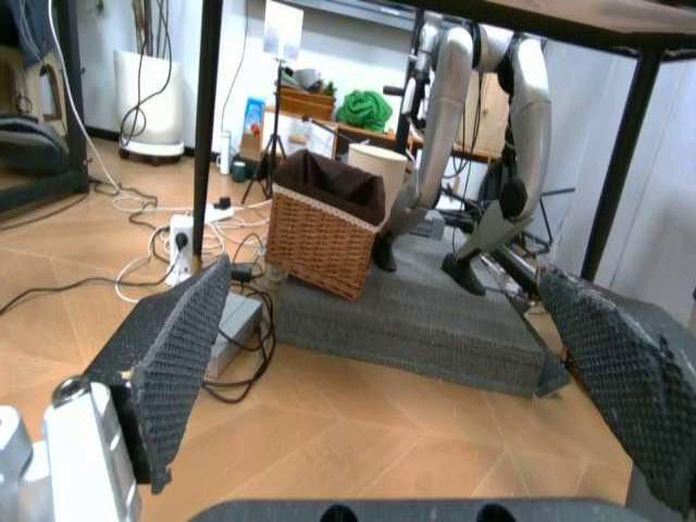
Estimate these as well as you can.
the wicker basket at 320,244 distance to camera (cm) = 99.9
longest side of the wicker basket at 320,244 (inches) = 11.4
